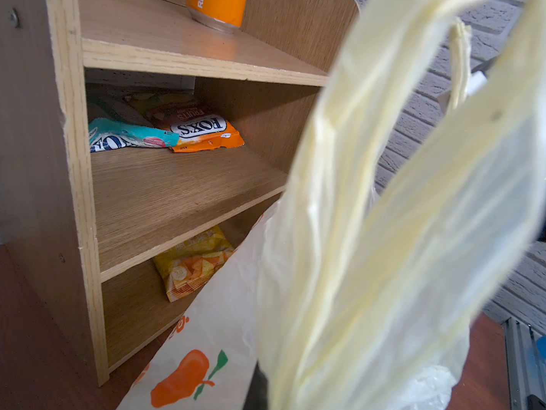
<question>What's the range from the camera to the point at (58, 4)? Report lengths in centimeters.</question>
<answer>10.7</answer>
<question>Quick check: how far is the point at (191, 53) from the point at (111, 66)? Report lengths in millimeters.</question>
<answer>54</answer>
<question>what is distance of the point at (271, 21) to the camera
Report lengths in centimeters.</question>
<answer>38.2</answer>
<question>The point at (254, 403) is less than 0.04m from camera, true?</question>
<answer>No.</answer>
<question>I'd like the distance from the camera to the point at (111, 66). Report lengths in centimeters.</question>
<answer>13.2</answer>
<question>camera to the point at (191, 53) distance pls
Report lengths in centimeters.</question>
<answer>17.1</answer>
